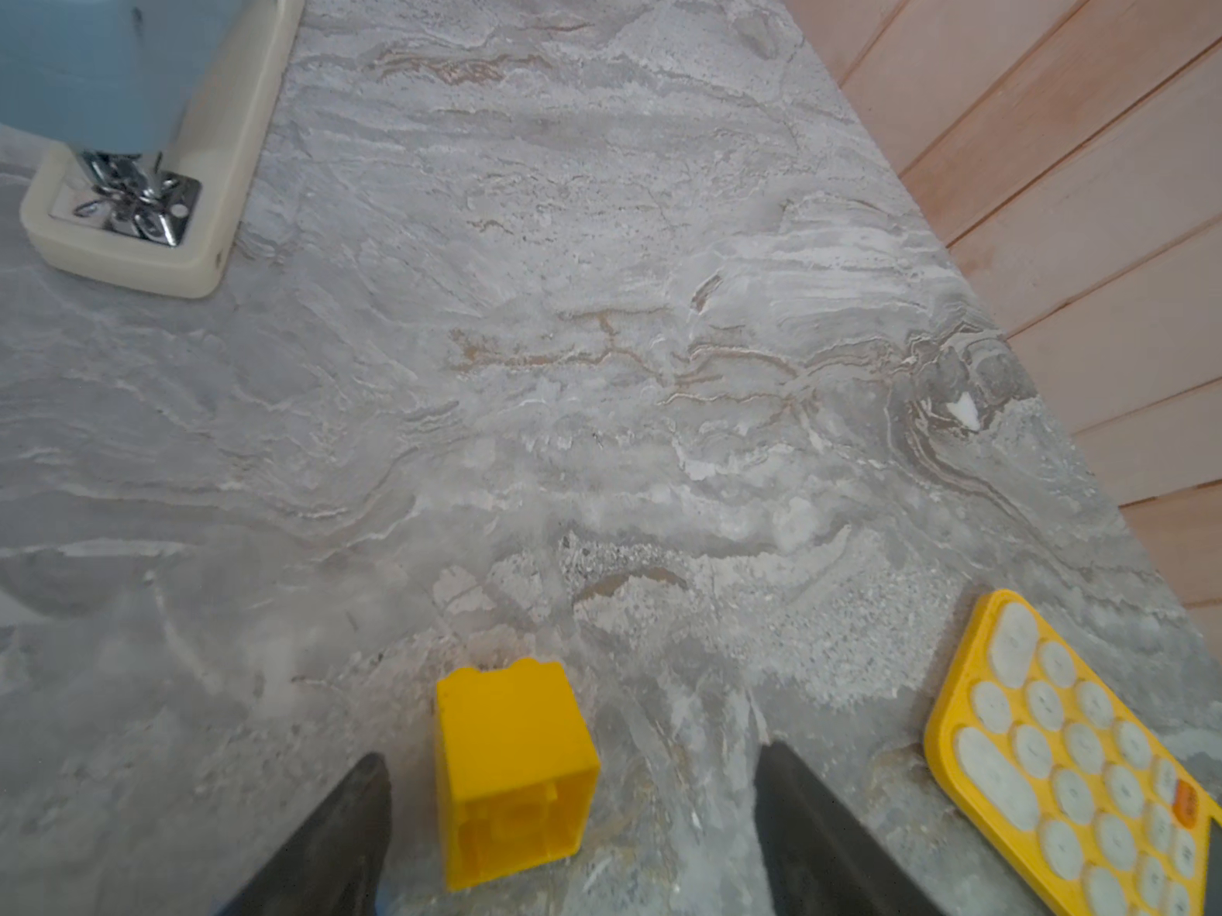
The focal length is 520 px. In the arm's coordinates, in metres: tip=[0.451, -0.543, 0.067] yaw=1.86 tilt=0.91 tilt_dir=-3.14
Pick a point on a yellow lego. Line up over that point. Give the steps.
Yellow lego: at (512, 774)
Where the gripper would land: (539, 771)
Offset right in the picture ~ -0.005 m
Offset up in the picture ~ 0.000 m
Picture right, in the arm's axes = (cos(yaw), sin(yaw)) = (cos(1.86), sin(1.86)) = (-0.285, 0.958)
Picture up, in the arm's axes = (-sin(yaw), cos(yaw)) = (-0.958, -0.285)
Move = offset right * picture right + offset up * picture up = -0.005 * (-0.285, 0.958) + 0.000 * (-0.958, -0.285) = (0.001, -0.005) m
New position = tip + move = (0.451, -0.543) + (0.001, -0.005) = (0.452, -0.548) m
Length of the move = sqrt(0.001**2 + (-0.005)**2) = 0.005 m
Lined up already (within 0.02 m)? 0.005 < 0.02, so yes
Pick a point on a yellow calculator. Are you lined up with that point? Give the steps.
Yellow calculator: at (1085, 764)
Where the gripper would land: (539, 771)
Offset right in the picture ~ 0.213 m
Offset up in the picture ~ -0.008 m
Picture right, in the arm's axes = (cos(yaw), sin(yaw)) = (cos(1.86), sin(1.86)) = (-0.285, 0.958)
Picture up, in the arm's axes = (-sin(yaw), cos(yaw)) = (-0.958, -0.285)
Move = offset right * picture right + offset up * picture up = 0.213 * (-0.285, 0.958) + (-0.008) * (-0.958, -0.285) = (-0.053, 0.206) m
New position = tip + move = (0.451, -0.543) + (-0.053, 0.206) = (0.398, -0.337) m
Length of the move = sqrt((-0.053)**2 + 0.206**2) = 0.213 m
Lined up (within 0.02 m)? 0.213 >= 0.02, so no
